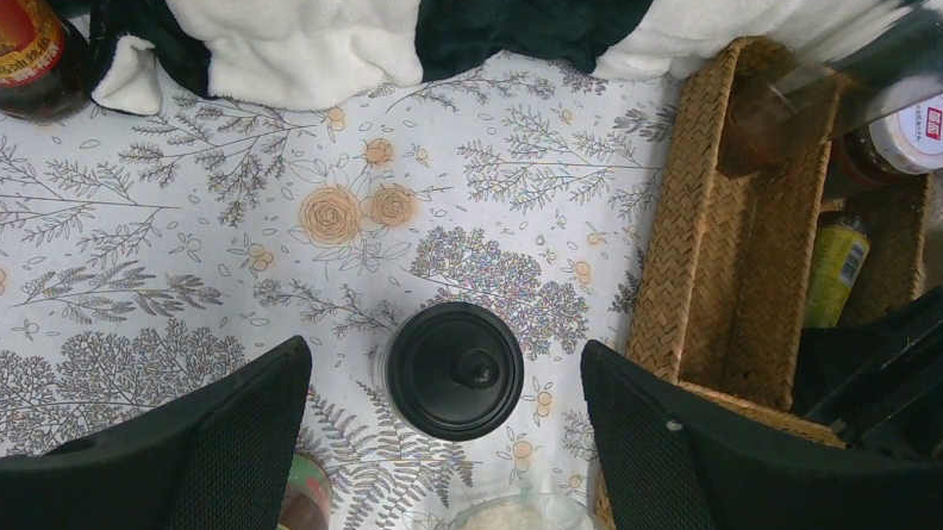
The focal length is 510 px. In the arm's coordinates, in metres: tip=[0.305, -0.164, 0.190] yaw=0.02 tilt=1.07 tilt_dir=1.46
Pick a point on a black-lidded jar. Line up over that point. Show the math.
Black-lidded jar: pixel (475, 367)
Spot straight below the gripper: (412, 358)
Offset right in the image ≈ 0.019 m
Offset up in the image ≈ -0.004 m
Image right, in the arm's axes = (cos(yaw), sin(yaw)) = (cos(0.02), sin(0.02)) = (1.000, 0.020)
Image up, in the arm's axes = (-sin(yaw), cos(yaw)) = (-0.020, 1.000)
Move = offset right × image right + offset up × image up = 0.019 × (1.000, 0.020) + (-0.004) × (-0.020, 1.000) = (0.019, -0.004) m
Goal = tip + move = (0.305, -0.164) + (0.019, -0.004) = (0.324, -0.168) m
Length of the move = √(0.019² + (-0.004)²) = 0.019 m
Lined up before moving (within 0.02 m)? 0.019 < 0.02, so yes
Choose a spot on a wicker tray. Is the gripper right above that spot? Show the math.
Wicker tray: pixel (717, 323)
Spot straight below the gripper: (412, 358)
Offset right in the image ≈ 0.243 m
Offset up in the image ≈ 0.031 m
Image right, in the arm's axes = (cos(yaw), sin(yaw)) = (cos(0.02), sin(0.02)) = (1.000, 0.020)
Image up, in the arm's axes = (-sin(yaw), cos(yaw)) = (-0.020, 1.000)
Move = offset right × image right + offset up × image up = 0.243 × (1.000, 0.020) + 0.031 × (-0.020, 1.000) = (0.242, 0.036) m
Goal = tip + move = (0.305, -0.164) + (0.242, 0.036) = (0.547, -0.128) m
Length of the move = √(0.242² + 0.036²) = 0.245 m
Lined up (within 0.02 m)? 0.245 ≥ 0.02, so no
